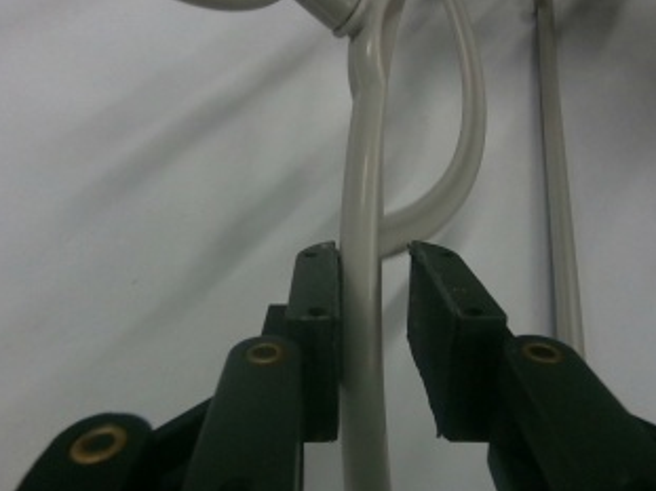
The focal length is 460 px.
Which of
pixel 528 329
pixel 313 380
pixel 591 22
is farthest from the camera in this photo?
pixel 591 22

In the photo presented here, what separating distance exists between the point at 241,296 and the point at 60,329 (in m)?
0.05

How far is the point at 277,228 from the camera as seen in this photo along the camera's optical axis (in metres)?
0.15

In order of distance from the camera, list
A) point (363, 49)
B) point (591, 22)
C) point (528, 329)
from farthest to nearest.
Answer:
point (591, 22)
point (528, 329)
point (363, 49)

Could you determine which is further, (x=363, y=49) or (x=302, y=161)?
(x=302, y=161)

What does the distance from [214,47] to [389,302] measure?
121mm

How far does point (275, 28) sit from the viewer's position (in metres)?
0.19

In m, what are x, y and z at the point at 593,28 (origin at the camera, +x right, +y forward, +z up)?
(0.137, 0.231, 0.112)

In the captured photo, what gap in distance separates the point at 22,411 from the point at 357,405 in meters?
0.09

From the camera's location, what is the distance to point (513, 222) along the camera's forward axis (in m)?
0.17

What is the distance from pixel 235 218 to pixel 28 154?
0.224 ft

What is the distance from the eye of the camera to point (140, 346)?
5.02 inches

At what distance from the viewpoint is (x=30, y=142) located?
149 mm

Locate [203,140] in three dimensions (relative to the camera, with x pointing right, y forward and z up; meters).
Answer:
(-0.043, 0.161, 0.037)

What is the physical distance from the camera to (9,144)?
5.82 inches

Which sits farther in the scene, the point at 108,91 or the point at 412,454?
the point at 108,91

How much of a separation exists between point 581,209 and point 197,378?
6.04 inches

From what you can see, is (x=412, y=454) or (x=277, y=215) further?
(x=277, y=215)

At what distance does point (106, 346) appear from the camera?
0.13 meters

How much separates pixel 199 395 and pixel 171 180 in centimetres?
7.0

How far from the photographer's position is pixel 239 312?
0.448ft

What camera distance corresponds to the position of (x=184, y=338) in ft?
0.43

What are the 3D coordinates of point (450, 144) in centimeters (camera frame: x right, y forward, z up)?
(4.8, 18.0, 4.0)
